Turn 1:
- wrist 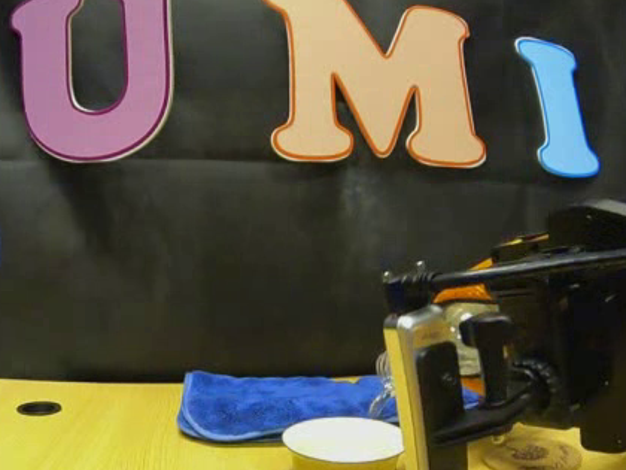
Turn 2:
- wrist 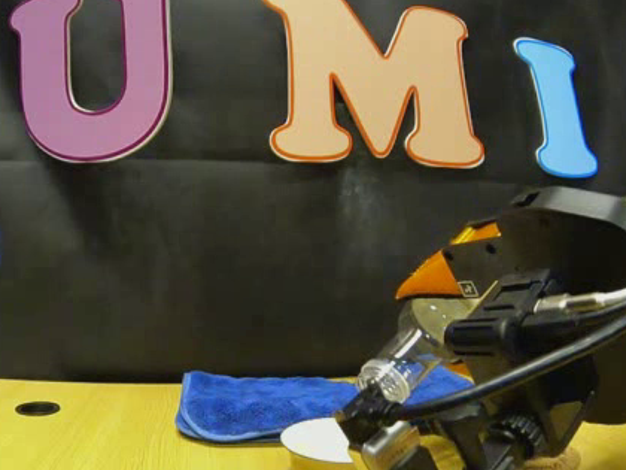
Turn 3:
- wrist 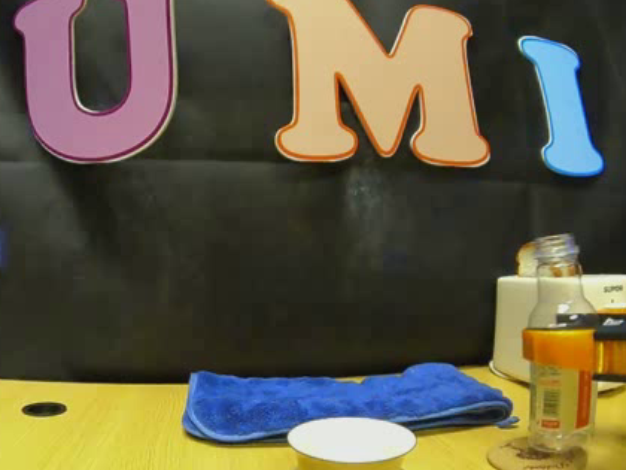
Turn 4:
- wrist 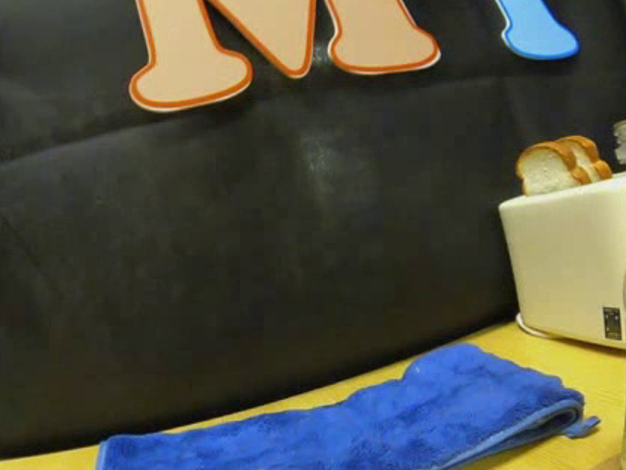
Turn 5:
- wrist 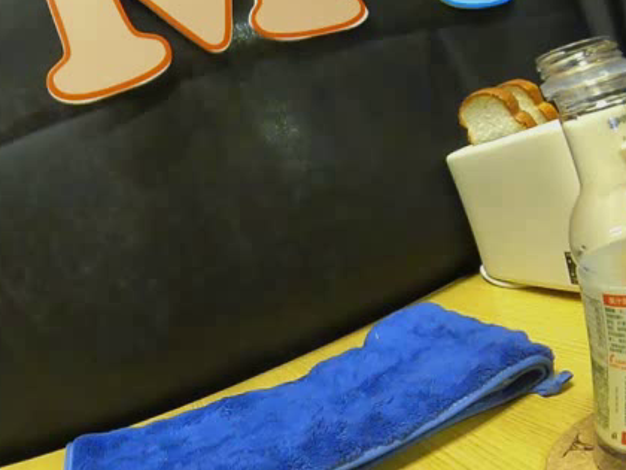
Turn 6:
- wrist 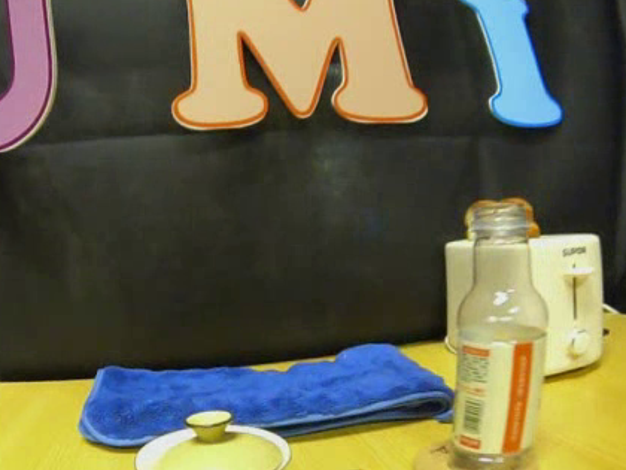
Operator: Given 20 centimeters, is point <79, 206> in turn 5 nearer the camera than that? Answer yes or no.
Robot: no
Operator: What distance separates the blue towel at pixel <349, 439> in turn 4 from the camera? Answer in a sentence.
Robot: Relative to the camera, the blue towel at pixel <349, 439> in turn 4 sits at a depth of 26.5 centimeters.
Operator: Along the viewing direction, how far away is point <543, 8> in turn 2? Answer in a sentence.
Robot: The camera sees point <543, 8> in turn 2 at a depth of 79.2 centimeters.
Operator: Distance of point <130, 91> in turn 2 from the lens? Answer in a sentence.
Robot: The estimated depth of point <130, 91> in turn 2 from the camera is 51.9 centimeters.
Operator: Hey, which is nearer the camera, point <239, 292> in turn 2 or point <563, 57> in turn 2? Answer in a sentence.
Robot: Out of point <239, 292> in turn 2 and point <563, 57> in turn 2, closest to the camera is point <239, 292> in turn 2.
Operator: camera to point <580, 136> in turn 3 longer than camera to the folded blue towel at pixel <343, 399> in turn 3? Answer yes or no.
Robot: yes
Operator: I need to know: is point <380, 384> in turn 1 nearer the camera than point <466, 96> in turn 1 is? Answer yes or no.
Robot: yes
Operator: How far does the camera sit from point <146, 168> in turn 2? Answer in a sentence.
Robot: Looking through the camera, point <146, 168> in turn 2 is about 58.0 centimeters away.
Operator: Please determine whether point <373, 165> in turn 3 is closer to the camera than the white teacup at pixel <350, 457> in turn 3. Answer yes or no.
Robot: no
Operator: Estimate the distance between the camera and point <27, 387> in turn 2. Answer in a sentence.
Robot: The z-distance from the camera to point <27, 387> in turn 2 is 50.7 centimeters.
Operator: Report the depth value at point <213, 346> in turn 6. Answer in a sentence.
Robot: The camera sees point <213, 346> in turn 6 at a depth of 57.6 centimeters.
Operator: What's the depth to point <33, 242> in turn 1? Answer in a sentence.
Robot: Looking through the camera, point <33, 242> in turn 1 is about 55.1 centimeters away.
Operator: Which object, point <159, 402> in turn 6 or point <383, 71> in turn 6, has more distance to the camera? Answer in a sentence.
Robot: Between point <159, 402> in turn 6 and point <383, 71> in turn 6, the more distant from the lens is point <383, 71> in turn 6.
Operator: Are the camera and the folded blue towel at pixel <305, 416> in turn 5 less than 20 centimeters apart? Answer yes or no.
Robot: no
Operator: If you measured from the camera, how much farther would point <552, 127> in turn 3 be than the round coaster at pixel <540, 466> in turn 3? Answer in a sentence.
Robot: The depth gap between the round coaster at pixel <540, 466> in turn 3 and the farther point <552, 127> in turn 3 is 41.7 centimeters.
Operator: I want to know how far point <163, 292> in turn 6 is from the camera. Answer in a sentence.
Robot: Along the camera's viewing axis, point <163, 292> in turn 6 is 55.2 centimeters out.
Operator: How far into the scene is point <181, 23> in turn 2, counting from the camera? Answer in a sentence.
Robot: Point <181, 23> in turn 2 has a depth from the camera of 58.6 centimeters.
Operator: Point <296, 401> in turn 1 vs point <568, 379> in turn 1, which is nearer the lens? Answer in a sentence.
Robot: Between point <296, 401> in turn 1 and point <568, 379> in turn 1, the lens is nearest to point <568, 379> in turn 1.
